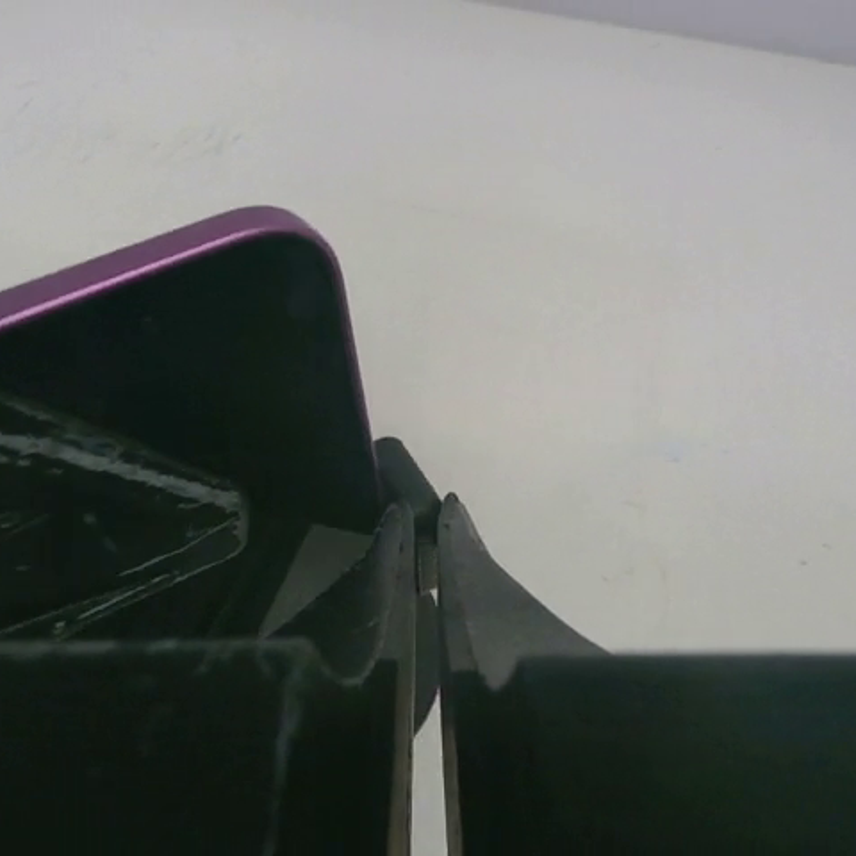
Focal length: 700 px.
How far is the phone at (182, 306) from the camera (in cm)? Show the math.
Actual size ≈ 4.0 cm
Endpoints: (127, 435), (222, 214)
Size in the image = √((222 − 127)² + (435 − 214)²) = 241 px
Distance = focal length × actual size / size in the image = 700 × 4.0 / 241 = 11.6 cm
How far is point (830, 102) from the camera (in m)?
0.519
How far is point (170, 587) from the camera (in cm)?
14.1
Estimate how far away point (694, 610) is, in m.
0.324
